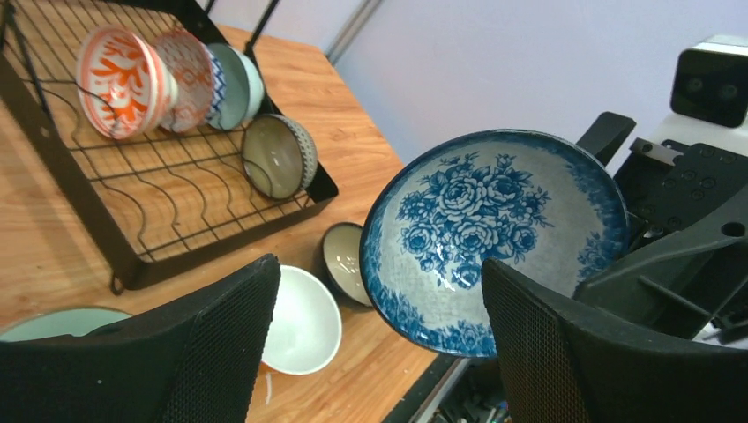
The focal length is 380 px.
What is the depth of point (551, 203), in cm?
17.9
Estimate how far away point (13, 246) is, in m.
0.32
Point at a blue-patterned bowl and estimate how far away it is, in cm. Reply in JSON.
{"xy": [507, 196], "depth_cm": 18.5}
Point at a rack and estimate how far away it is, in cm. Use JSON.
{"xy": [167, 203], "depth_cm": 42.7}
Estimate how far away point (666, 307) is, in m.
0.19
